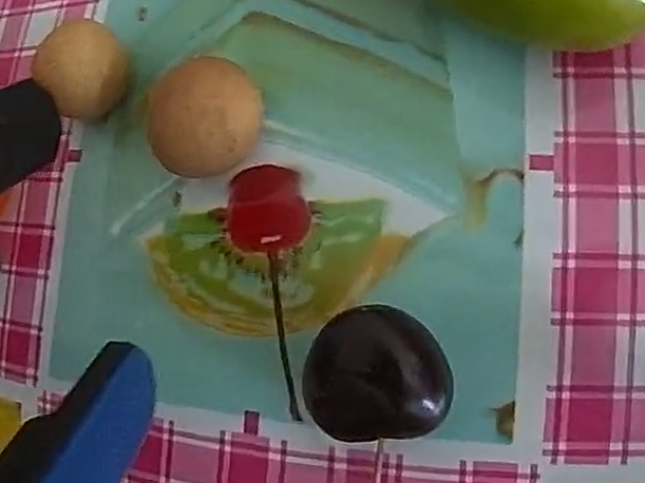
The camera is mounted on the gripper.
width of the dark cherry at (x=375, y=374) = 3cm.
